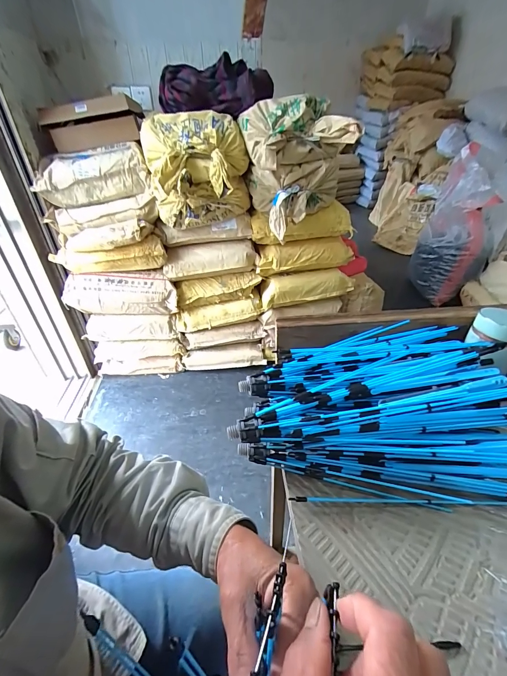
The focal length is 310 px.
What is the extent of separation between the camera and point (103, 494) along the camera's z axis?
0.303m

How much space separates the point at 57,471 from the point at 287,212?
1165 millimetres

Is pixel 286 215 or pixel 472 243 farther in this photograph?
pixel 472 243

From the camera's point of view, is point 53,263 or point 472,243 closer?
point 53,263

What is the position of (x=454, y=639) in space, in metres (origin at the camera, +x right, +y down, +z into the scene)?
(0.160, 0.240, 0.244)

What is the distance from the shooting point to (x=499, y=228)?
72.63 inches

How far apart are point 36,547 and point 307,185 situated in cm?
123.4

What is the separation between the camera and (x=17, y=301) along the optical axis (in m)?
1.293

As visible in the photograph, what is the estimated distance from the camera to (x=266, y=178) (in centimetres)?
113.0

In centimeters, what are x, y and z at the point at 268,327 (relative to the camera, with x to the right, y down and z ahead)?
(7.1, -5.2, 147.7)

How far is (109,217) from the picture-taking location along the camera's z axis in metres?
1.148

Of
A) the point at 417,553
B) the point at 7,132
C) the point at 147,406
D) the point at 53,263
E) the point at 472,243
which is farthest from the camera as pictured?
the point at 472,243

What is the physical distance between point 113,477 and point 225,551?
0.139m

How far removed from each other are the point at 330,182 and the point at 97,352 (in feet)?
4.161

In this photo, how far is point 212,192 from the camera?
1117 millimetres

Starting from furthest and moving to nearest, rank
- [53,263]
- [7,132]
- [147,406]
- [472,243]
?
[472,243]
[147,406]
[53,263]
[7,132]

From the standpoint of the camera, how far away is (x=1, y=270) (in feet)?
4.006

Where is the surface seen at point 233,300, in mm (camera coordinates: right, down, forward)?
(-94, -175, 1422)

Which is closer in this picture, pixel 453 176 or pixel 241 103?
pixel 241 103

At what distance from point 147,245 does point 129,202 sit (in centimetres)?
16.9

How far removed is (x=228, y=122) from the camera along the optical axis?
1074 millimetres

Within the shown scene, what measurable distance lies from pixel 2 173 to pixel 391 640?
1.470 m

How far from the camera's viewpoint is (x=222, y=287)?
4.535ft
